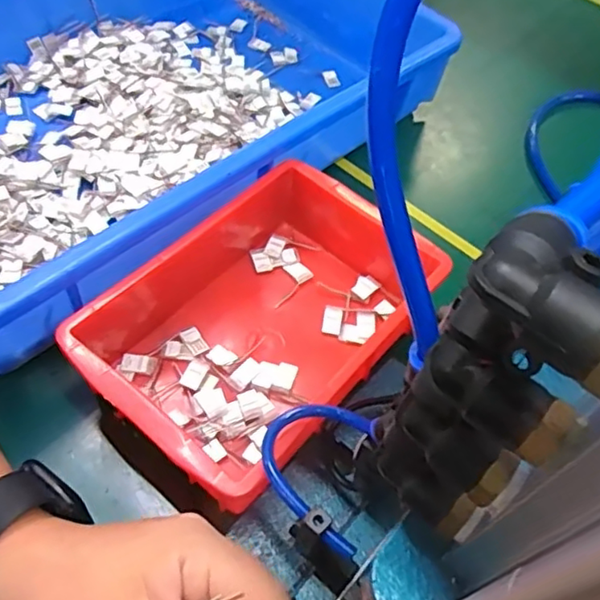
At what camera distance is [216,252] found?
403 millimetres

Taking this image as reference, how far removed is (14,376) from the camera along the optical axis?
0.353m

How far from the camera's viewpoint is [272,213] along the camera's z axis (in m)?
0.421

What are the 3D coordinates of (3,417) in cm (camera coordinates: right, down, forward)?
(-16.9, 6.7, 33.9)

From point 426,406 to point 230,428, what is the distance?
22.9 cm

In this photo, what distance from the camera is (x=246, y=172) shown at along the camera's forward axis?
374 millimetres

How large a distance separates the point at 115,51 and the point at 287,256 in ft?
0.866

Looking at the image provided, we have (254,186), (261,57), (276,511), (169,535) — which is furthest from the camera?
(261,57)

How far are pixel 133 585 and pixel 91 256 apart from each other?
169 millimetres

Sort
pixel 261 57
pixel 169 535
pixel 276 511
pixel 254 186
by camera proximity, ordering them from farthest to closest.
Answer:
pixel 261 57
pixel 254 186
pixel 276 511
pixel 169 535

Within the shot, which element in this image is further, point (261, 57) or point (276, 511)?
point (261, 57)

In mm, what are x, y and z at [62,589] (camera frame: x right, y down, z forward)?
(-91, 110, 226)

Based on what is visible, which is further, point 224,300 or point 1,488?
point 224,300

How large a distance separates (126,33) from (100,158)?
6.42 inches

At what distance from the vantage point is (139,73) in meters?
0.499

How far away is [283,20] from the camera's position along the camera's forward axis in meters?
0.595

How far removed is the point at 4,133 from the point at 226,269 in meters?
0.215

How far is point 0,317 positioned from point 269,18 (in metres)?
0.432

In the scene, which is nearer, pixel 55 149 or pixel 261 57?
pixel 55 149

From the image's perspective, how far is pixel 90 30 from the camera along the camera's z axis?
1.736 ft

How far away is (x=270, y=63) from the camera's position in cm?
55.5

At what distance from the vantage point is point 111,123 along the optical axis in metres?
0.471

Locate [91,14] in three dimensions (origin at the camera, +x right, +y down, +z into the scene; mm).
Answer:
(-191, -261, 544)
